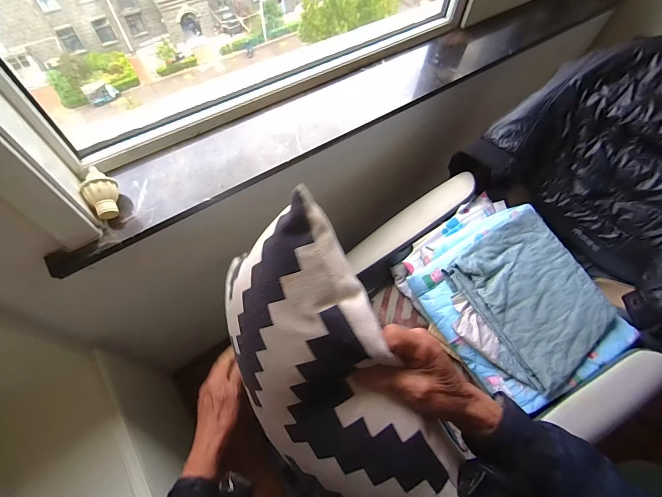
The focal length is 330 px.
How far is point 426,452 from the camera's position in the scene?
329mm

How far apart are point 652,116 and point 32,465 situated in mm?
1545

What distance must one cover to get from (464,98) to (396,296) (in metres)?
0.648

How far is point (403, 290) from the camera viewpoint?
0.928 meters

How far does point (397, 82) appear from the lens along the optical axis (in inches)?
34.30

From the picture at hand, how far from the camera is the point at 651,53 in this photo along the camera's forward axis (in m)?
0.731

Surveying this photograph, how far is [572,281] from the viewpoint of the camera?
80.2 centimetres

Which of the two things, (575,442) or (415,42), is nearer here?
(575,442)

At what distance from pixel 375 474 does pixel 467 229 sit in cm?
69.9

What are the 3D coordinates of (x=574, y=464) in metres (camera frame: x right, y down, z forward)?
(0.232, 0.206, 0.318)

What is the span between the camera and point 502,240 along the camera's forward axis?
821mm

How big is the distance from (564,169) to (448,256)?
36.5 cm

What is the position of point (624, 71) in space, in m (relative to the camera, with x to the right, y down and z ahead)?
(0.657, -0.396, 0.746)

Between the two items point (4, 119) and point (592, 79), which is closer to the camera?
point (4, 119)

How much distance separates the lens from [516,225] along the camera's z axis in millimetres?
840

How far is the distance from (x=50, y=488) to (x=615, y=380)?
126.9 cm

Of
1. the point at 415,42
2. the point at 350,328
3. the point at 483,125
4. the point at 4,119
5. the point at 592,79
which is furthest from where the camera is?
the point at 483,125

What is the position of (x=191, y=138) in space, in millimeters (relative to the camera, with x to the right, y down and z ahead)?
(-314, -246, 746)

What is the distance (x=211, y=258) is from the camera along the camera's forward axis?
0.918m

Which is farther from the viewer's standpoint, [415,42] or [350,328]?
[415,42]

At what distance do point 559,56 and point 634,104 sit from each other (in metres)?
0.388

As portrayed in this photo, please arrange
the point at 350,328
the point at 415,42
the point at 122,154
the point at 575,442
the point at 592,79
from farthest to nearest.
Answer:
the point at 415,42, the point at 592,79, the point at 122,154, the point at 575,442, the point at 350,328

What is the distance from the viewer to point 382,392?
1.093ft
